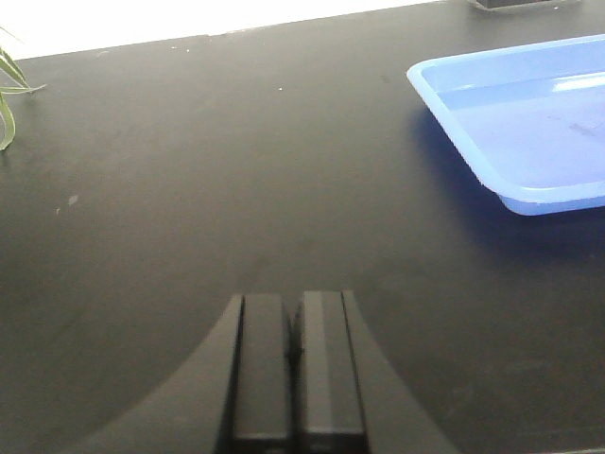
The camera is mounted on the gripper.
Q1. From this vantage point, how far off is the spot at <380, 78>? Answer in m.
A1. approx. 0.546 m

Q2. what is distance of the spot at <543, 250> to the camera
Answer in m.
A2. approx. 0.293 m

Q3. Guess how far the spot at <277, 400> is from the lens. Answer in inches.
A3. approx. 3.1 in

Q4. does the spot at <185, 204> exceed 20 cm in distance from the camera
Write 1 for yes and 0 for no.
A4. 1

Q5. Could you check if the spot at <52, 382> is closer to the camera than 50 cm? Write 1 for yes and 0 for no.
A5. 1

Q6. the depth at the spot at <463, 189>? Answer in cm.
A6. approx. 35.2 cm

